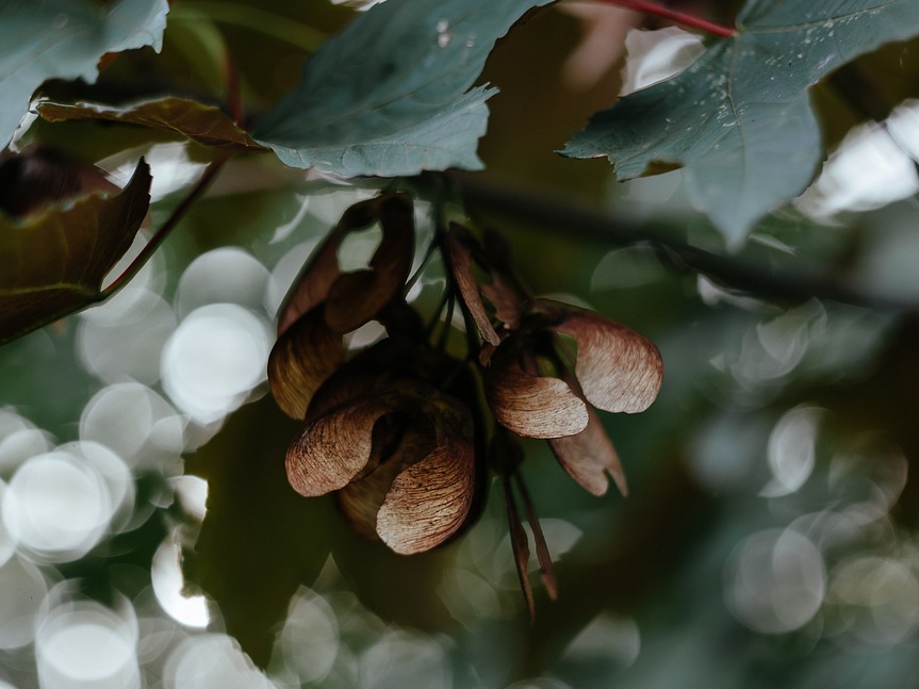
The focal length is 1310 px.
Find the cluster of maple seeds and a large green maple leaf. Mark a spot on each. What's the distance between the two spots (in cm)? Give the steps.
Cluster of maple seeds: pixel (444, 397), depth ~ 23.9 cm
Large green maple leaf: pixel (417, 70), depth ~ 24.1 cm
Offset in the image plane ~ 6.1 cm
Depth offset = 24.1 - 23.9 = 0.2 cm
Total distance = sqrt(offset in the image plane**2 + depth offset**2) = sqrt(6.1**2 + 0.2**2) = 6.1 cm
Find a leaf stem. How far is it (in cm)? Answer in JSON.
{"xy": [657, 10], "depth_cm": 26.8}
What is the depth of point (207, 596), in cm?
34.7
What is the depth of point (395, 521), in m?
0.232
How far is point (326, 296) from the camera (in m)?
0.260
